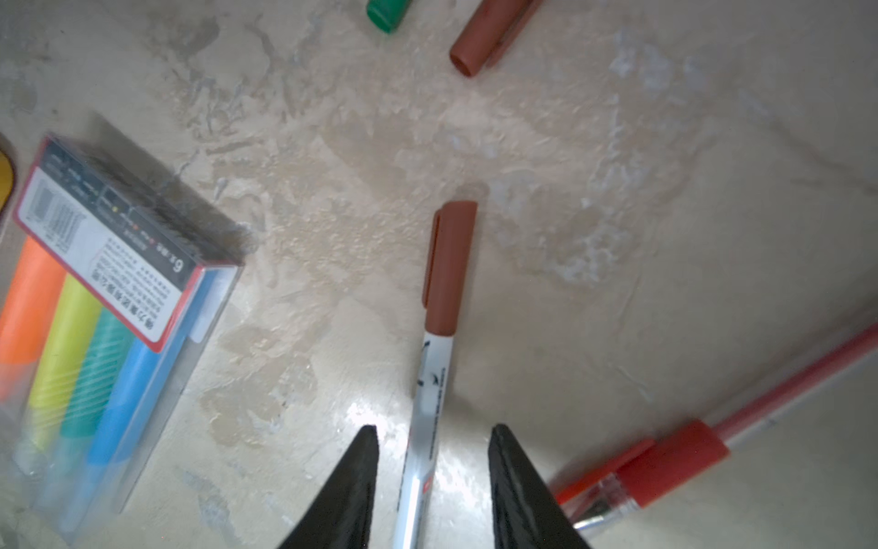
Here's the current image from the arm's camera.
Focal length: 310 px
To grab the highlighter pack @ (109, 295), do I steer left or right? Answer in JSON.
=> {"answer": "left"}
Please say distance from gripper finger tip until the brown-capped pen @ (437, 365). I need it in cm. Answer in JSON.
=> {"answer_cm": 2.4}
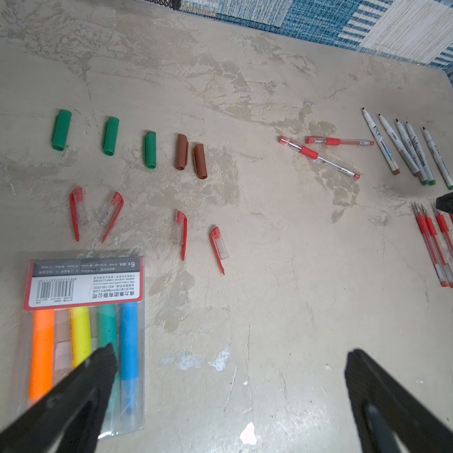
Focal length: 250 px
To grab the highlighter pack @ (85, 333), do I steer left or right? Answer in JSON.
=> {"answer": "left"}
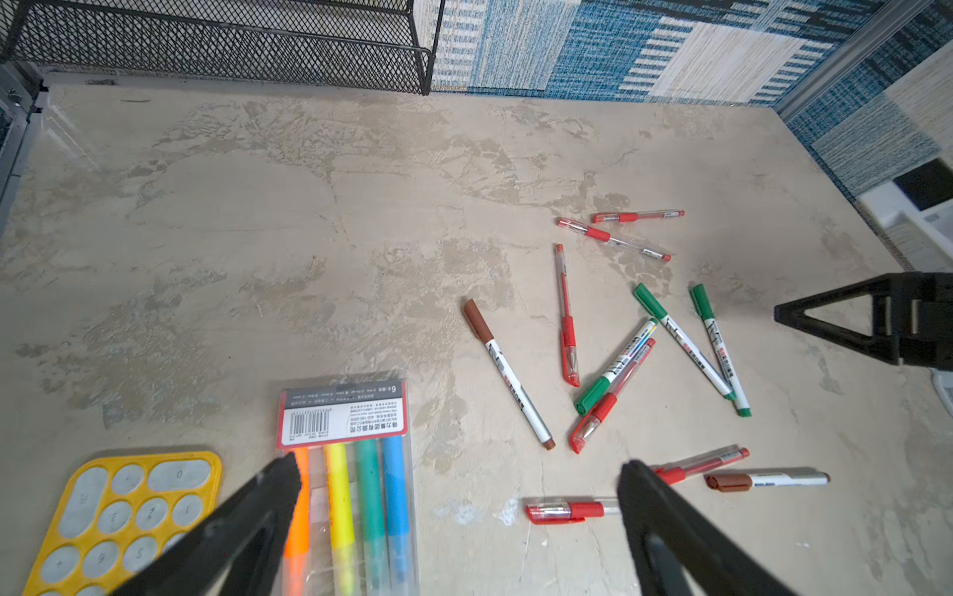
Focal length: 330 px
To grab the highlighter pack @ (356, 495), do I steer left or right? Answer in JSON.
=> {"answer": "left"}
